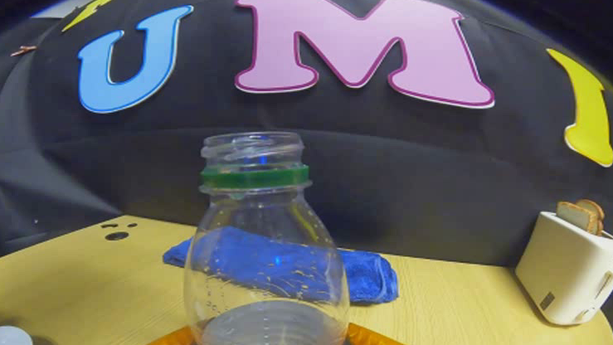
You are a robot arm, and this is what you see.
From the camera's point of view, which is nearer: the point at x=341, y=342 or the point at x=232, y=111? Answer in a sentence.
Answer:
In this photo, of the point at x=341, y=342 and the point at x=232, y=111, the one closer to the camera is the point at x=341, y=342.
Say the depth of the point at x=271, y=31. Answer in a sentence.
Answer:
The point at x=271, y=31 appears at a camera distance of 13.3 in.
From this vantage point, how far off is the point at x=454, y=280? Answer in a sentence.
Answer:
The point at x=454, y=280 has a depth from the camera of 12.5 in.
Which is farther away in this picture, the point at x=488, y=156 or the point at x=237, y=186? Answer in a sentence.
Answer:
Between the point at x=488, y=156 and the point at x=237, y=186, the greater distance from the camera belongs to the point at x=488, y=156.
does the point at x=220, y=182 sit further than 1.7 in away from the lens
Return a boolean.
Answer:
True
